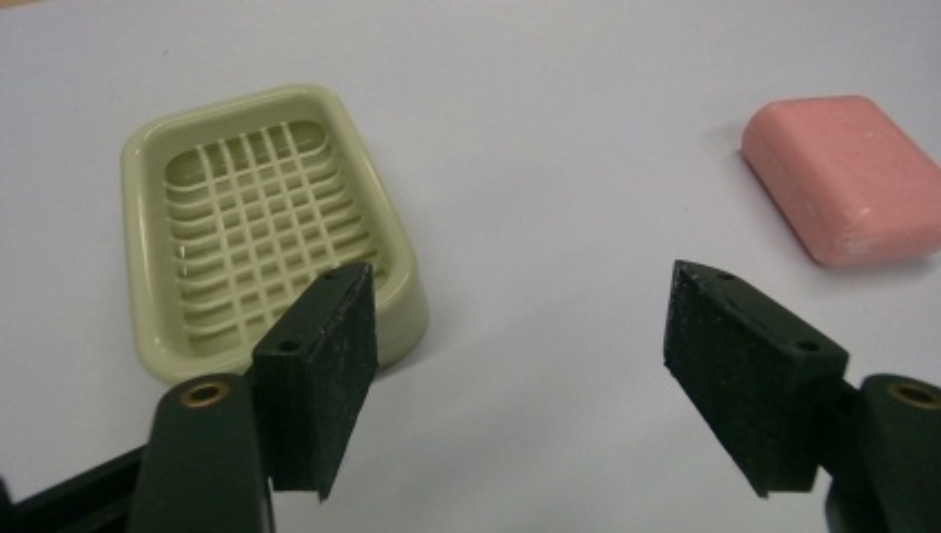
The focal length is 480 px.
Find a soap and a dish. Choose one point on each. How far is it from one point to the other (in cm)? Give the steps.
Soap: at (848, 176), depth ~ 18.3 cm
Dish: at (256, 223), depth ~ 18.1 cm
Difference in the image plane ~ 22.6 cm
Depth difference = 18.3 - 18.1 = 0.2 cm
Straight-line distance = sqrt(difference in the image plane**2 + depth difference**2) = sqrt(22.6**2 + 0.2**2) = 22.6 cm
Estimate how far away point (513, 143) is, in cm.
23.2
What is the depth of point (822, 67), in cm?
27.1
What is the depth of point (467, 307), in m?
0.18
